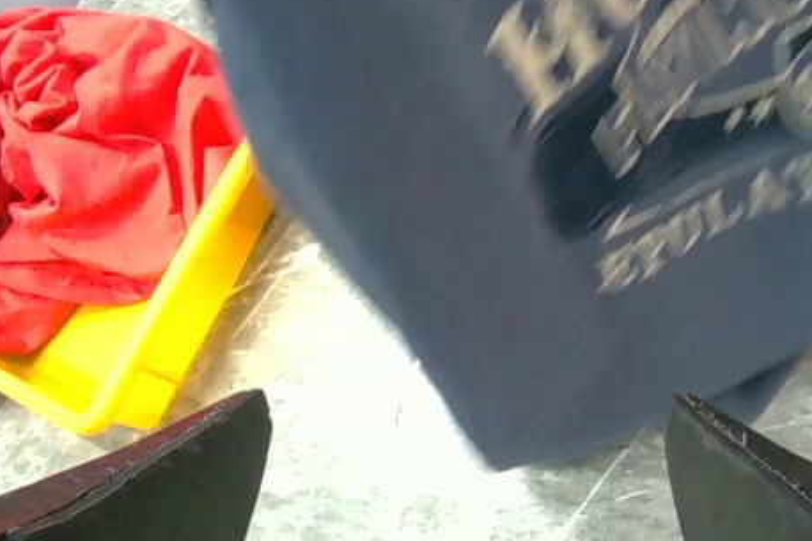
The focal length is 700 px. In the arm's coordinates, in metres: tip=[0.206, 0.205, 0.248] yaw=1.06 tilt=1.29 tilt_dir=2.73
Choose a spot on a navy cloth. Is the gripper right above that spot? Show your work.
Navy cloth: pixel (557, 123)
Going straight down, the gripper lands at: (627, 532)
Offset right in the picture ~ 0.015 m (measured in the arm's xy plane; from this camera angle, the point appears left of the landing spot)
Offset up in the picture ~ 0.101 m
Picture right, in the arm's axes = (cos(yaw), sin(yaw)) = (cos(1.06), sin(1.06)) = (0.489, 0.872)
Picture up, in the arm's axes = (-sin(yaw), cos(yaw)) = (-0.872, 0.489)
Move = offset right * picture right + offset up * picture up = 0.015 * (0.489, 0.872) + 0.101 * (-0.872, 0.489) = (-0.081, 0.062) m
Target = tip + move = (0.206, 0.205) + (-0.081, 0.062) = (0.125, 0.267) m
Length of the move = sqrt((-0.081)**2 + 0.062**2) = 0.102 m
Lined up (within 0.02 m)? 0.102 >= 0.02, so no
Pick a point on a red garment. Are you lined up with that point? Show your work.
Red garment: pixel (70, 132)
Going straight down, the gripper lands at: (627, 532)
Offset right in the picture ~ -0.340 m
Offset up in the picture ~ 0.260 m
Picture right, in the arm's axes = (cos(yaw), sin(yaw)) = (cos(1.06), sin(1.06)) = (0.489, 0.872)
Picture up, in the arm's axes = (-sin(yaw), cos(yaw)) = (-0.872, 0.489)
Move = offset right * picture right + offset up * picture up = -0.340 * (0.489, 0.872) + 0.260 * (-0.872, 0.489) = (-0.393, -0.169) m
Target = tip + move = (0.206, 0.205) + (-0.393, -0.169) = (-0.187, 0.036) m
Length of the move = sqrt((-0.393)**2 + (-0.169)**2) = 0.428 m
Lined up (within 0.02 m)? 0.428 >= 0.02, so no
